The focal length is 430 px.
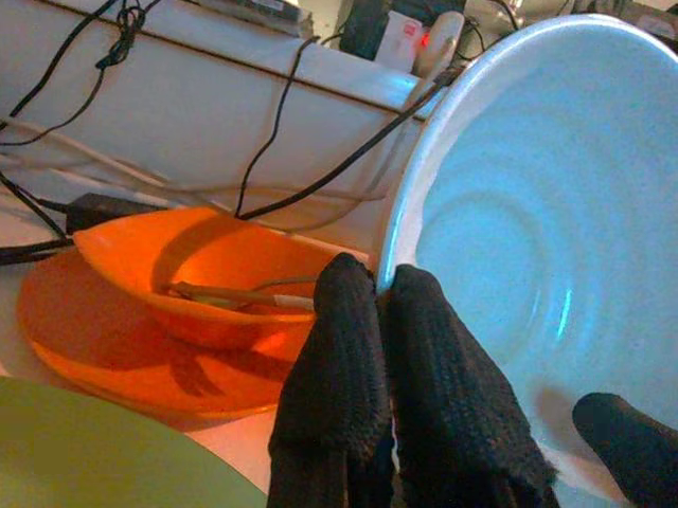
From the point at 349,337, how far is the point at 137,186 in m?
0.460

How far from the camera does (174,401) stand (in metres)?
0.240

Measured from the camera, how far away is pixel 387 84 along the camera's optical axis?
1.427 ft

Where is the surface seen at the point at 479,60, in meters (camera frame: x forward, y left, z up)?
(0.092, -0.030, 0.044)

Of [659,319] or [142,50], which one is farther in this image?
[142,50]

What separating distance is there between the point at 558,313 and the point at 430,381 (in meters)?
0.123

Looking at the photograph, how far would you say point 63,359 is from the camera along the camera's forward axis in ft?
0.785

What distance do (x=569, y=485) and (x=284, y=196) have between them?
0.377 m

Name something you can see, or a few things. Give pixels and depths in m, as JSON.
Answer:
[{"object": "orange bowl", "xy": [202, 280], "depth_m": 0.365}, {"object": "orange plate", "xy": [106, 349], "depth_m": 0.263}]

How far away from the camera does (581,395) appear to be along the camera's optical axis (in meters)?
0.158

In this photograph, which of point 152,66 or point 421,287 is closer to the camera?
point 421,287

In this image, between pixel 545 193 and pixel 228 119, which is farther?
pixel 228 119

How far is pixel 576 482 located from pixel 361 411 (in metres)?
0.123

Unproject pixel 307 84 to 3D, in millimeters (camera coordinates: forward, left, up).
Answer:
(433, 35, 181)

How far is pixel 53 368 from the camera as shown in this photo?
0.753 feet

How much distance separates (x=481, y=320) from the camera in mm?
156

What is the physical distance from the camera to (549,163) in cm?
15.0

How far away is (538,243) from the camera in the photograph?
160mm
